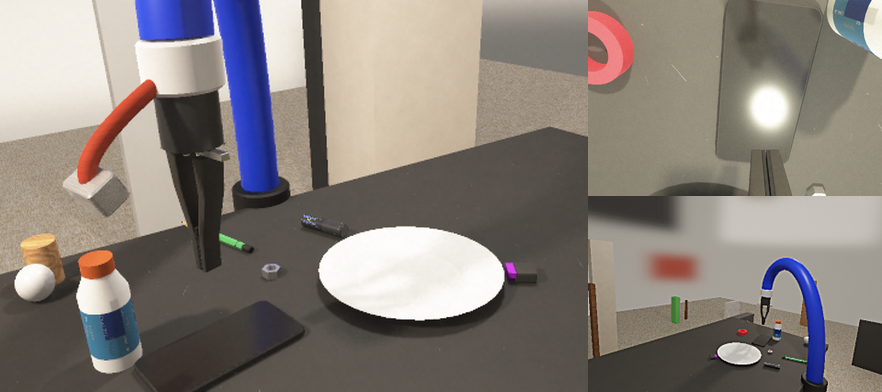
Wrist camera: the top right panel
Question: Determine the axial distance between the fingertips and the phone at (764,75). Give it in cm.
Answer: ~8.9 centimetres

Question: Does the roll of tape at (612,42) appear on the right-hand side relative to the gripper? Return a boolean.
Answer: False

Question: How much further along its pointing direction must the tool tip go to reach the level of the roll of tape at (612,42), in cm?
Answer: ~8.0 centimetres

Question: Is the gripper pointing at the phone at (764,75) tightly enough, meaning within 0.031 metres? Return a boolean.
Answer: True

